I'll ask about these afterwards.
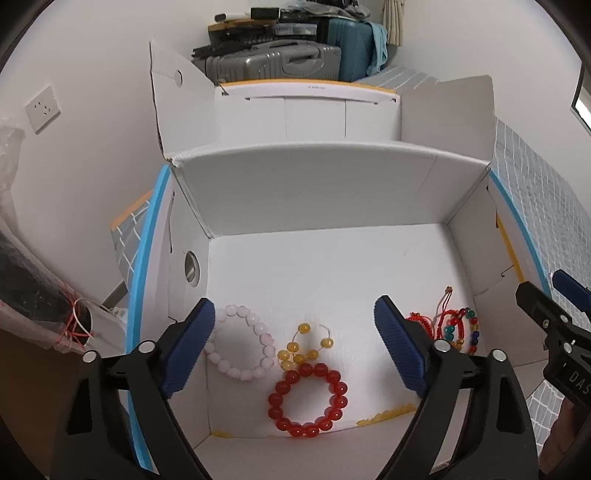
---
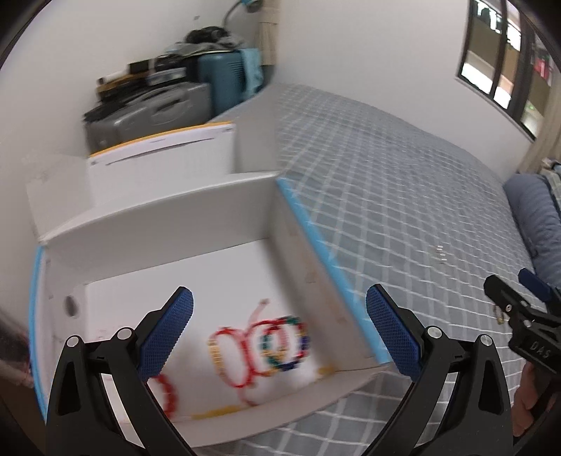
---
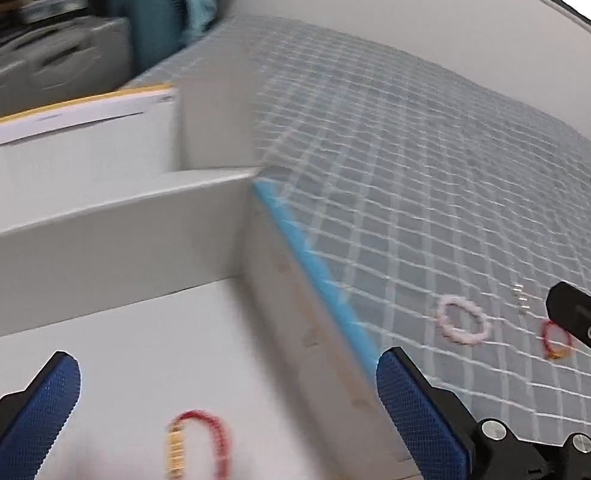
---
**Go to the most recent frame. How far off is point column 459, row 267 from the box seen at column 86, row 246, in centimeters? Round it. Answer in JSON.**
{"estimate_cm": 43}

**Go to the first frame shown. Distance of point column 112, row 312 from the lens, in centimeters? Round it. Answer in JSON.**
{"estimate_cm": 60}

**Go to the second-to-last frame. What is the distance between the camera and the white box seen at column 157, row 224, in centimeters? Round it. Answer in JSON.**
{"estimate_cm": 23}

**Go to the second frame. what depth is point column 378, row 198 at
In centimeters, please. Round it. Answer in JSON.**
{"estimate_cm": 48}

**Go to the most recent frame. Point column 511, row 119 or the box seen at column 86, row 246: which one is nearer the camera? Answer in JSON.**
{"estimate": "box seen at column 86, row 246"}

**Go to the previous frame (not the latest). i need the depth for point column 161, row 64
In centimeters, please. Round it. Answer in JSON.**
{"estimate_cm": 54}

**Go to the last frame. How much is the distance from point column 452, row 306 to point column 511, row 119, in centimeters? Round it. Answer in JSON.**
{"estimate_cm": 82}

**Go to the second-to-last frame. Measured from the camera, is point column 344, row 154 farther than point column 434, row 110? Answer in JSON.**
{"estimate": false}

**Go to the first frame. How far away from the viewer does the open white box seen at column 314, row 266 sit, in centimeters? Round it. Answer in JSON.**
{"estimate_cm": 24}

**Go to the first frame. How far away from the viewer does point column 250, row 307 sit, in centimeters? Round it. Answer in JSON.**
{"estimate_cm": 22}

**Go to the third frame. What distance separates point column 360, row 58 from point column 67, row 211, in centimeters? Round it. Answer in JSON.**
{"estimate_cm": 95}

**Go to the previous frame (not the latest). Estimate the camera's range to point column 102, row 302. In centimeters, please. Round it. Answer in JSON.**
{"estimate_cm": 23}

